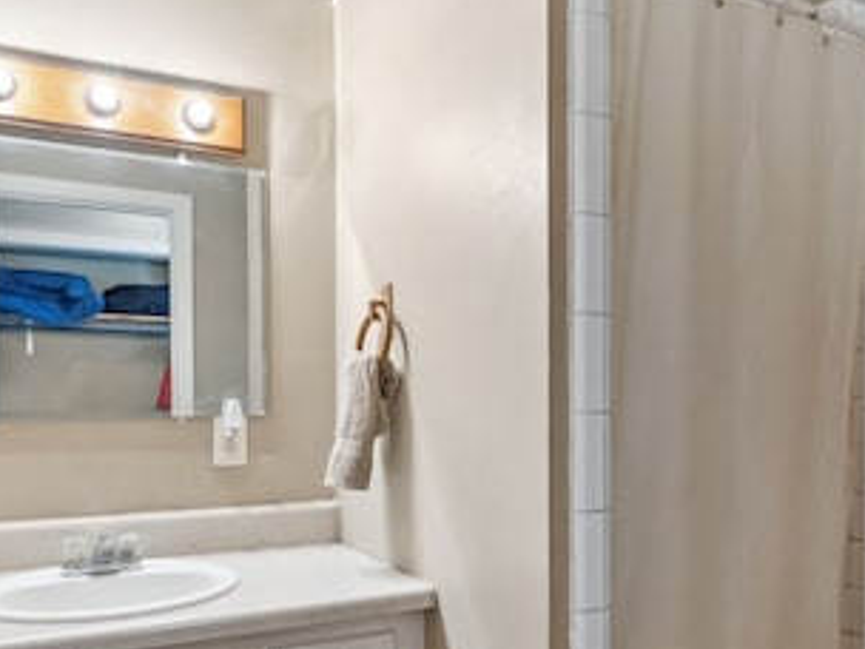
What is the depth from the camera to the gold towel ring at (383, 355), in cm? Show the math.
Edges: (382, 286), (387, 399)
Real span across the line of sight ≈ 25.3 cm
Span in pixels = √((387 - 382)² + (399 - 286)²) = 113 px
Focal length ≈ 820 px
Distance = focal length × real span / span in pixels = 820 × 25.3 / 113 = 183.6 cm
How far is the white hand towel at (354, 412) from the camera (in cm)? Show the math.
Edges: (370, 352), (347, 491)
Real span across the line of sight ≈ 30.5 cm
Span in pixels = √((370 - 347)² + (491 - 352)²) = 141 px
Distance = focal length × real span / span in pixels = 820 × 30.5 / 141 = 177.4 cm
